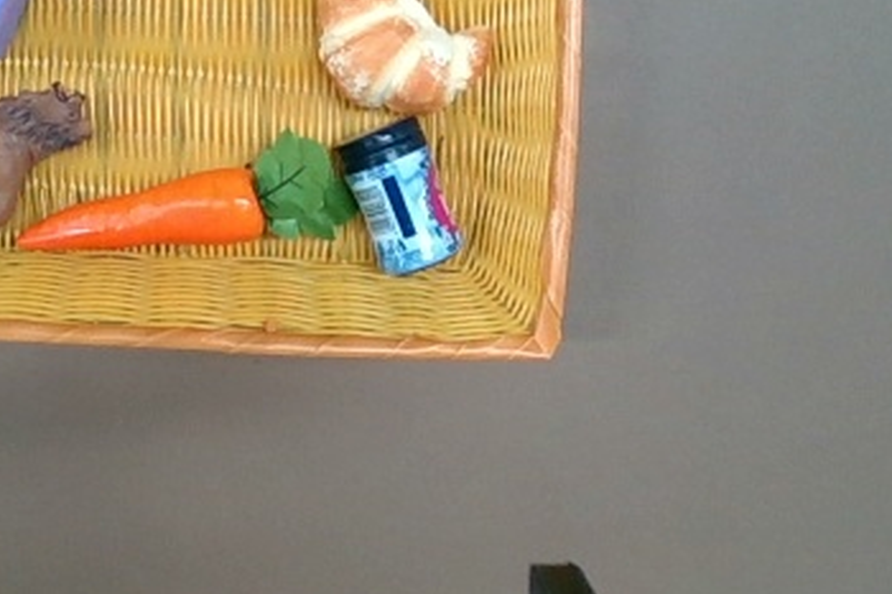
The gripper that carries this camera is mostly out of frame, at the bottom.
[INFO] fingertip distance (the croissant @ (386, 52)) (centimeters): 38.5
